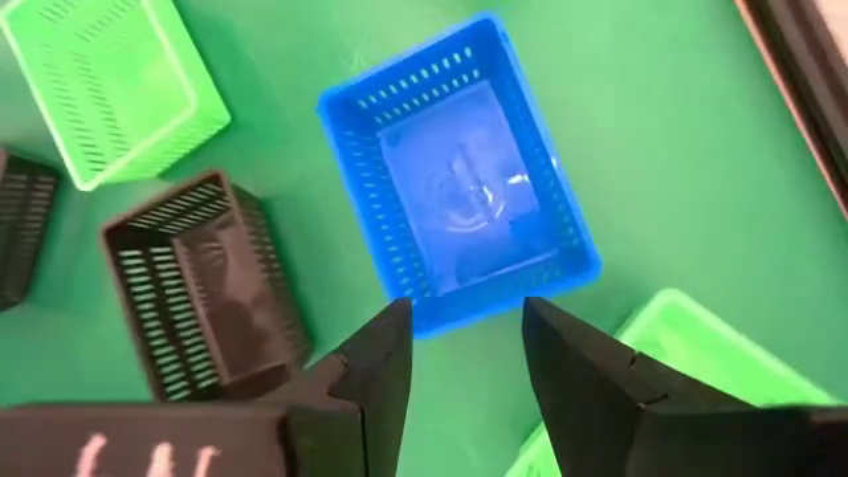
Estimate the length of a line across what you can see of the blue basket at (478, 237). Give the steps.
True span: about 15.2 cm
Edges: (402, 56), (506, 308)
Span in the image = sqrt((506 - 402)^2 + (308 - 56)^2) = 273 px
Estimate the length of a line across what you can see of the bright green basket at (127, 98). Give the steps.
True span: about 11.3 cm
Edges: (40, 108), (190, 39)
Span in the image = sqrt((190 - 40)^2 + (108 - 39)^2) = 165 px
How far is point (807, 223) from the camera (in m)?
0.253
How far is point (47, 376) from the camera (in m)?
0.383
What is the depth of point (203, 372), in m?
0.328
